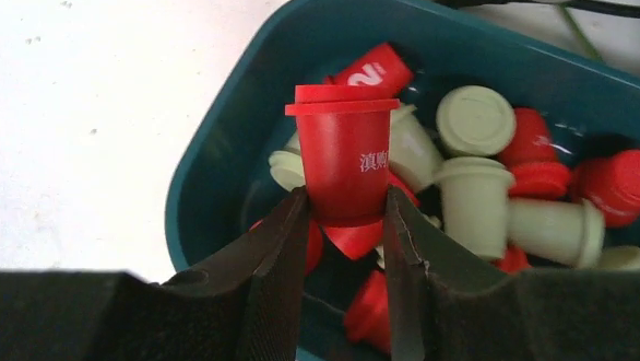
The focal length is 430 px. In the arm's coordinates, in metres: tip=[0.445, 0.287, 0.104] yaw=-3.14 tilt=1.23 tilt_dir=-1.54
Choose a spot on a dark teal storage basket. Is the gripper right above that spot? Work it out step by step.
Dark teal storage basket: at (602, 112)
Spot straight below the gripper: (331, 200)
Gap right in the image ≈ 0.124 m
Gap up in the image ≈ 0.053 m
Image right, in the arm's axes = (cos(yaw), sin(yaw)) = (cos(-3.14), sin(-3.14)) = (-1.000, -0.002)
Image up, in the arm's axes = (-sin(yaw), cos(yaw)) = (0.002, -1.000)
Move = gap right × image right + gap up × image up = 0.124 × (-1.000, -0.002) + 0.053 × (0.002, -1.000) = (-0.124, -0.053) m
New position = tip + move = (0.445, 0.287) + (-0.124, -0.053) = (0.321, 0.234) m
Length of the move = √((-0.124)² + (-0.053)²) = 0.135 m
Lined up (within 0.02 m)? 0.135 ≥ 0.02, so no
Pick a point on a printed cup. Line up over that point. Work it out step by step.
Printed cup: at (560, 232)
Spot straight below the gripper: (331, 200)
Gap right in the image ≈ 0.100 m
Gap up in the image ≈ -0.002 m
Image right, in the arm's axes = (cos(yaw), sin(yaw)) = (cos(-3.14), sin(-3.14)) = (-1.000, -0.002)
Image up, in the arm's axes = (-sin(yaw), cos(yaw)) = (0.002, -1.000)
Move = gap right × image right + gap up × image up = 0.100 × (-1.000, -0.002) + (-0.002) × (0.002, -1.000) = (-0.100, 0.002) m
New position = tip + move = (0.445, 0.287) + (-0.100, 0.002) = (0.345, 0.289) m
Length of the move = √((-0.100)² + 0.002²) = 0.100 m
Lined up to begin with (within 0.02 m)? 0.100 ≥ 0.02, so no
